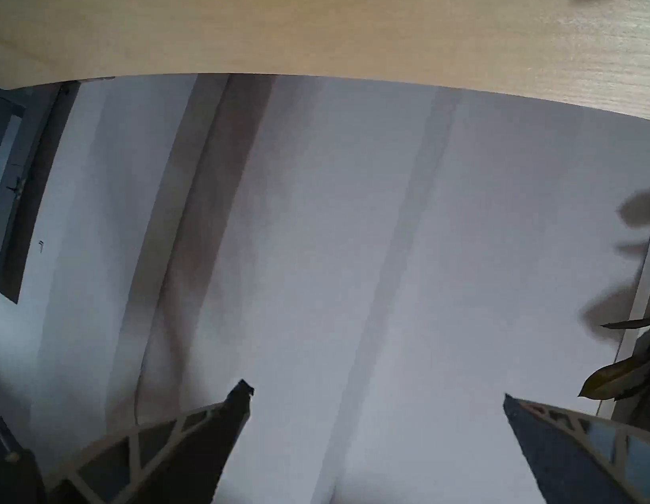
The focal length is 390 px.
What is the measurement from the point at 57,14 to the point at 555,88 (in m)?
0.43

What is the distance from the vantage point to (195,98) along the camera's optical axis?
6.643 ft

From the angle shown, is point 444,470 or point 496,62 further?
point 444,470

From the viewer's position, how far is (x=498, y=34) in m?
0.20

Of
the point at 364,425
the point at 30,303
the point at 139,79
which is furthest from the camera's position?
the point at 30,303

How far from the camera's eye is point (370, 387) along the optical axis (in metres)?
1.42

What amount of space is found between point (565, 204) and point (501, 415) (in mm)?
758

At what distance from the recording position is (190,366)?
1932 mm

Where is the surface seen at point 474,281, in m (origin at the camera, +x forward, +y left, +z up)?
(1.311, -0.524, -0.096)

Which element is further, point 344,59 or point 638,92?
point 344,59

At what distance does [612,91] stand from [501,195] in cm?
122.2

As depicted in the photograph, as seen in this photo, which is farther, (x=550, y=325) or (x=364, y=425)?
(x=364, y=425)

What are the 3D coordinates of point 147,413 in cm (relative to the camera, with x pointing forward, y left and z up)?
(203.9, 97.9, -84.9)

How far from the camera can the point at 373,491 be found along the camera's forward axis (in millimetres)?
1337

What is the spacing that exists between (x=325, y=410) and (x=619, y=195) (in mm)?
1242

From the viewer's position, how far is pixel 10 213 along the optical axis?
302.1 cm

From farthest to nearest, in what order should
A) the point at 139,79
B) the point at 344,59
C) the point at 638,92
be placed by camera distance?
the point at 139,79 > the point at 344,59 > the point at 638,92

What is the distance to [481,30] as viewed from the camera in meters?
0.20

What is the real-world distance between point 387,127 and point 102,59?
1.09m

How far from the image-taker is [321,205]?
1.47 m

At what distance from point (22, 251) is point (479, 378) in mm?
3681

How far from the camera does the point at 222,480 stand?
1.47m

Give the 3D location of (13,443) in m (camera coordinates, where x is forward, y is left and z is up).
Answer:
(2.877, 2.670, -1.523)
